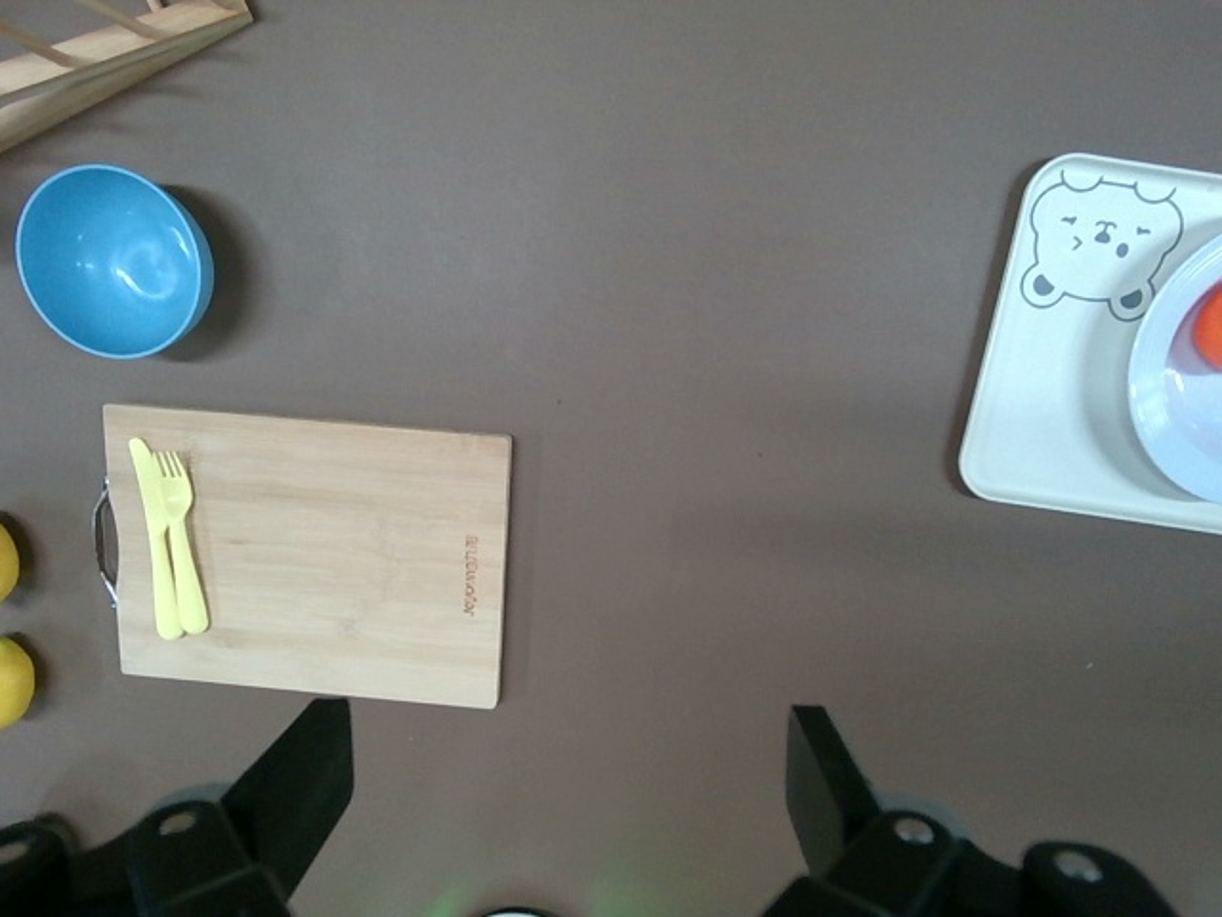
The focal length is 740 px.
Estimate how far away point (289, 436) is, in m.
0.594
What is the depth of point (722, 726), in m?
0.650
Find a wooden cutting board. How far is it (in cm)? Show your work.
Location: (350, 539)
Edges: (120, 541), (504, 572)
Span in pixels = √((504 − 120)² + (572 − 541)²) = 385 px
Actual span ≈ 32.5 cm
Depth = focal length × actual span / span in pixels = 740 × 32.5 / 385 = 62.5 cm
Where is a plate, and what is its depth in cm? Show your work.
Location: (1173, 383)
Edges: (1175, 272), (1175, 482)
Span in pixels = 482 − 272 = 210 px
Actual span ≈ 16.5 cm
Depth = focal length × actual span / span in pixels = 740 × 16.5 / 210 = 58.1 cm
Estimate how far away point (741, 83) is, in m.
0.543
